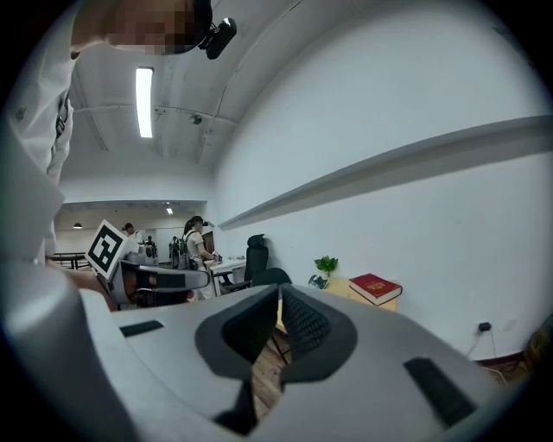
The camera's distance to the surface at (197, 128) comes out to 1.9 m.
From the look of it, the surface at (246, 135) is 1.7 m from the camera.
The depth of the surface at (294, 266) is 1.3 m.
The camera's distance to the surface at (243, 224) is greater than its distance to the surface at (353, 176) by 1.4 m.
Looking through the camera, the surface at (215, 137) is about 2.2 m away.
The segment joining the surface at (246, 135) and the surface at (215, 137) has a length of 1.0 m.
